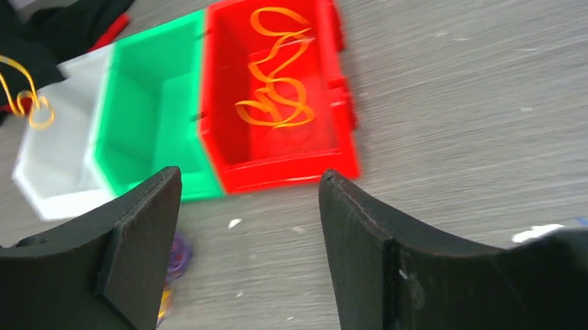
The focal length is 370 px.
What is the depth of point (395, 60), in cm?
33.7
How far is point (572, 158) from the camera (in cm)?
25.1
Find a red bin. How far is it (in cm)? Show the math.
Position in the image: (299, 159)
Opposite edges: (201, 95), (341, 72)
Span in pixels = sqrt((341 - 201)^2 + (95 - 72)^2) = 142 px
Real span ≈ 11.9 cm
Depth = focal length * real span / span in pixels = 370 * 11.9 / 142 = 31.0 cm
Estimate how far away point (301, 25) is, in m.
0.366
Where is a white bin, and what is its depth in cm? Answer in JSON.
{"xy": [59, 183], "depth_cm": 43.7}
